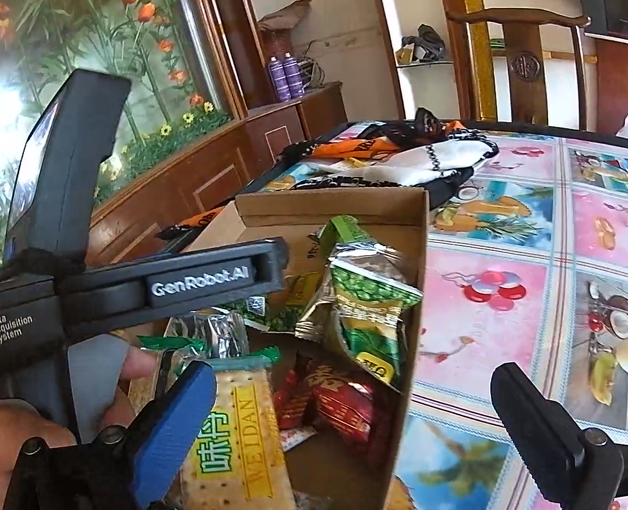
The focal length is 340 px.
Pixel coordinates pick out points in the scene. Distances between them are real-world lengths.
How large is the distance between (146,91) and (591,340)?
1382mm

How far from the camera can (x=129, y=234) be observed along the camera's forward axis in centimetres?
98.5

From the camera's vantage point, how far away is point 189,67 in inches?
45.38

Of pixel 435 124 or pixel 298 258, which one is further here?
pixel 435 124

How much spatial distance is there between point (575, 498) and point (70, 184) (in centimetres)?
16.4

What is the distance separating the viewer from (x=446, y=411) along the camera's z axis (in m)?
0.16

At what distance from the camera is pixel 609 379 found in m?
0.13

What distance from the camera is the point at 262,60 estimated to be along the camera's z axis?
4.451 feet

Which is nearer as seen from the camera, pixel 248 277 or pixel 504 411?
pixel 504 411

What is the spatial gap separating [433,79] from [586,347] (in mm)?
1465

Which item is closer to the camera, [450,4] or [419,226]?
[419,226]

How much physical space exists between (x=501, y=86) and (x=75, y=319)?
5.206ft

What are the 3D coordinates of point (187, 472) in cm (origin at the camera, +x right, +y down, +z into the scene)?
(-5.8, 9.2, 11.5)

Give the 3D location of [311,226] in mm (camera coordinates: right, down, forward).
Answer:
(-2, -29, 339)

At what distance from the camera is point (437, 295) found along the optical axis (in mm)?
227

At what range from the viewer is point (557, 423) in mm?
60

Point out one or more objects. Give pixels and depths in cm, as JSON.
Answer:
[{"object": "table", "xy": [602, 327], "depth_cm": 15.3}, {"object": "green-ended cracker pack", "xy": [238, 458], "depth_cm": 12.2}]

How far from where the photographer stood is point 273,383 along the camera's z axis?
0.588 feet
